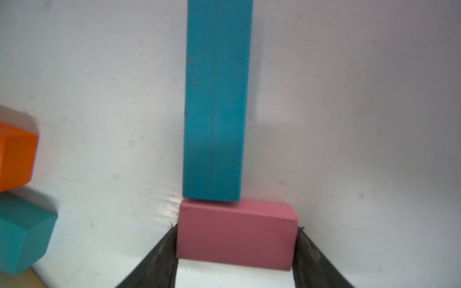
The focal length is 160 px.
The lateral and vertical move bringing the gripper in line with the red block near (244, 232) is 0.2cm right and 1.7cm up.
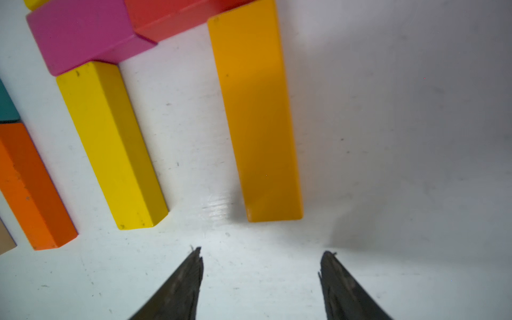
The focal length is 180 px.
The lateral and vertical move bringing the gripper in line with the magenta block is 9.2cm left and 10.1cm up.
